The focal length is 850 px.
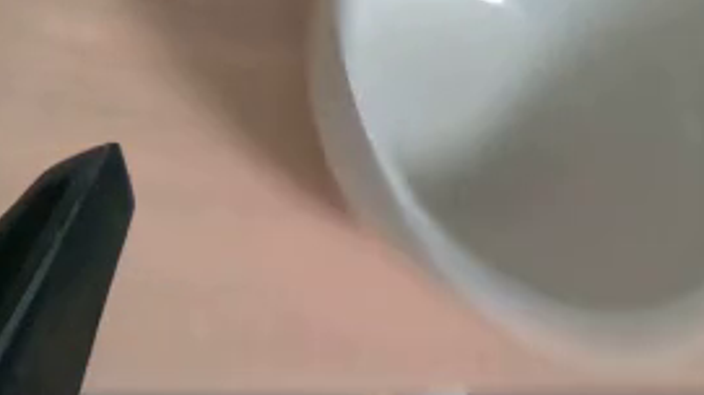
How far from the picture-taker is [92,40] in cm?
21.0

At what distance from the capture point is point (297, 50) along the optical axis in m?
0.236

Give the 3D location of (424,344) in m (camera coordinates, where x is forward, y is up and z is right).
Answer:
(0.236, -0.041, 0.021)

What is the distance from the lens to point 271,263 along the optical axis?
21.9cm

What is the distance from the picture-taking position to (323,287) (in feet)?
0.738

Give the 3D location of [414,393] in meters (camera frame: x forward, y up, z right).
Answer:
(0.232, -0.054, 0.017)

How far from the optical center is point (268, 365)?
213 millimetres

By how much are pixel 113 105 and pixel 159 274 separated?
4.3 cm

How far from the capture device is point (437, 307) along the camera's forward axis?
0.240 meters

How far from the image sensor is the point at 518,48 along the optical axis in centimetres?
26.9

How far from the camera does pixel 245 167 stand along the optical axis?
22.1cm

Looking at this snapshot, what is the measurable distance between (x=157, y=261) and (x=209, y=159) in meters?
0.029

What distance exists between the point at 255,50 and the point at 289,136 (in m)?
0.025

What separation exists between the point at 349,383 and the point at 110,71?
10.0 centimetres

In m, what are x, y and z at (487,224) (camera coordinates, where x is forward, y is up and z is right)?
(0.249, -0.008, 0.040)

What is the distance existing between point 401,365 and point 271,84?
0.276ft

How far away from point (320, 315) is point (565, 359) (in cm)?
8.4

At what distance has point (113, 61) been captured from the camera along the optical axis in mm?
211
